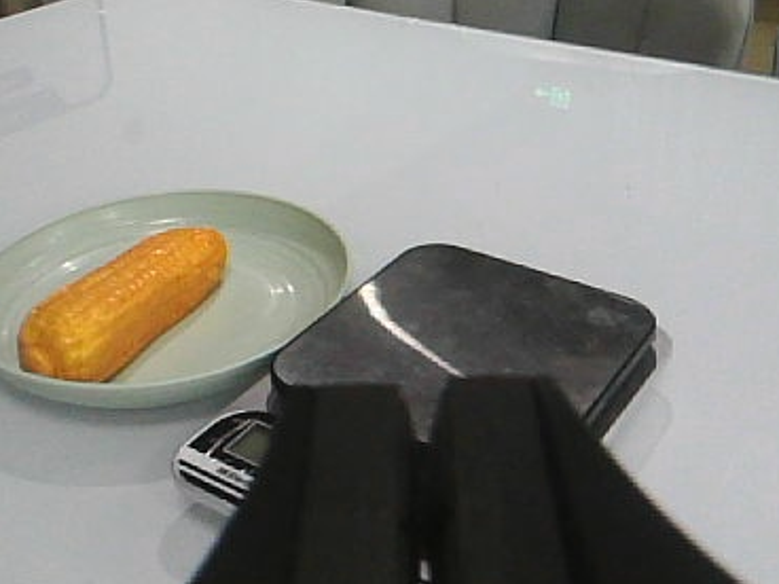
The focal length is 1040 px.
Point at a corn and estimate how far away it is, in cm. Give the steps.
Location: (111, 314)
Endpoints: (98, 269), (152, 341)
Apparent span = √((152 − 98)² + (341 − 269)²) = 90 px
Actual span ≈ 4.3 cm
Distance from the camera = focal length × actual span ÷ apparent span = 1040 × 4.3 ÷ 90 = 49.7 cm
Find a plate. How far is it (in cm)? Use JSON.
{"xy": [288, 261], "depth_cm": 58.7}
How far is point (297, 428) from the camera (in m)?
0.101
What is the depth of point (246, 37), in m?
1.010
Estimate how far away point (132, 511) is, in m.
0.428
